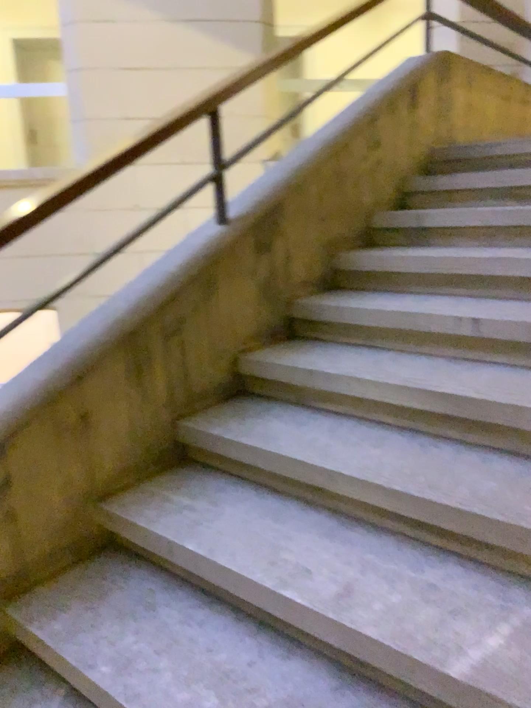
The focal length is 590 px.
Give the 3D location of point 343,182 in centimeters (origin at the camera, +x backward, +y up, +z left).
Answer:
(-267, 74, -35)

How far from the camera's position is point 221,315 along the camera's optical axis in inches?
84.6

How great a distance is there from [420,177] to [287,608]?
242 centimetres

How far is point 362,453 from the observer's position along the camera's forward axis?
163 cm

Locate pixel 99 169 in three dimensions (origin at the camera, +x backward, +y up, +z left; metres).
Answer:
(-1.78, 0.53, 0.49)

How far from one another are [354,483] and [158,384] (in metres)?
0.76

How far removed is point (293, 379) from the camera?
2012 mm

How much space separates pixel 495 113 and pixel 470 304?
248 centimetres

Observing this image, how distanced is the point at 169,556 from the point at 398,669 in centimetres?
64

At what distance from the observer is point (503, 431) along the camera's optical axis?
1.64 m

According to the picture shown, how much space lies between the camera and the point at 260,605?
1398mm

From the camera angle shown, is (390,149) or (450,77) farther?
(450,77)

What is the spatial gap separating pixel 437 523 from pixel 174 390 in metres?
0.97

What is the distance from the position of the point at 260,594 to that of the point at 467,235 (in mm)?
1814

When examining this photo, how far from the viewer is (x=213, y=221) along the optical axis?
2.19 m

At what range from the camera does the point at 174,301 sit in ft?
6.45

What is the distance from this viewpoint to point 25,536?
1635 mm

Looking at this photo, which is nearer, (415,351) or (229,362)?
(415,351)

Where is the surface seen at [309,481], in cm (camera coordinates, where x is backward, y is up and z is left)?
(-164, -37, -13)

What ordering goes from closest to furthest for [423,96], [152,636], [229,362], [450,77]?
1. [152,636]
2. [229,362]
3. [423,96]
4. [450,77]

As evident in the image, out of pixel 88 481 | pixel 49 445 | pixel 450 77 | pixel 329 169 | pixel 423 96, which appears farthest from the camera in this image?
pixel 450 77

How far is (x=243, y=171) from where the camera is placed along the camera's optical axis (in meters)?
2.51

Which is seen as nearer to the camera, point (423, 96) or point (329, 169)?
point (329, 169)
